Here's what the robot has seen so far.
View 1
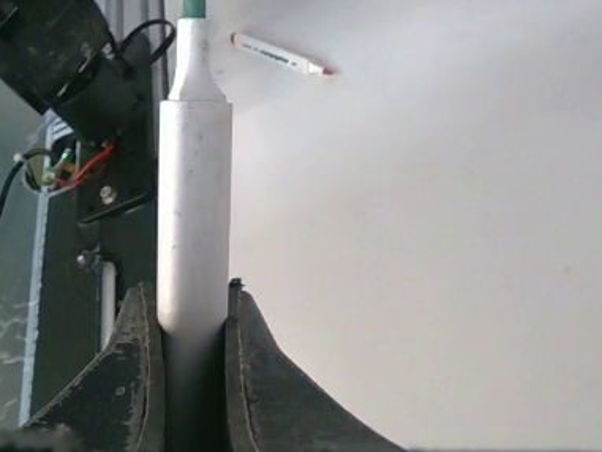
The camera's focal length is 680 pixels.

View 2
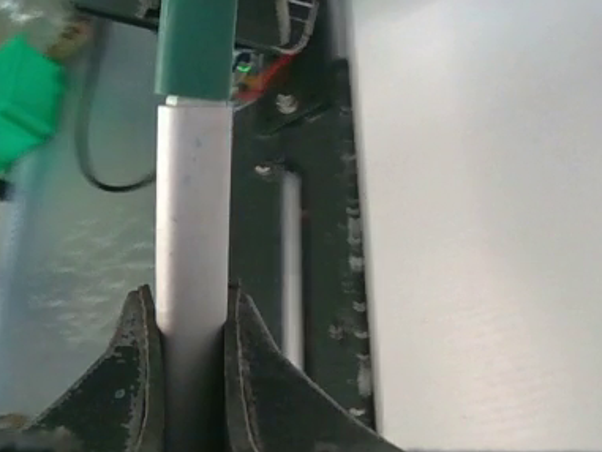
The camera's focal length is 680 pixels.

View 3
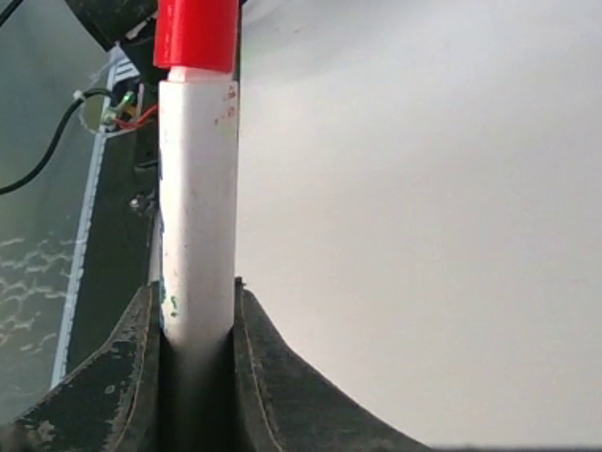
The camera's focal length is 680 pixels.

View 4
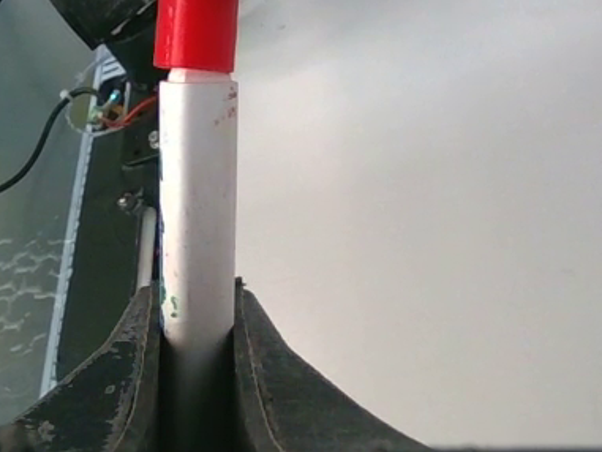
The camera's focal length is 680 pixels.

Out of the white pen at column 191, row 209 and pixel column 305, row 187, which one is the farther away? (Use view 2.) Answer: Pixel column 305, row 187.
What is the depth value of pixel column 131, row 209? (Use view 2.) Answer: 637 mm.
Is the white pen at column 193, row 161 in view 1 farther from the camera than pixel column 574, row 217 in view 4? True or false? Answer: False.
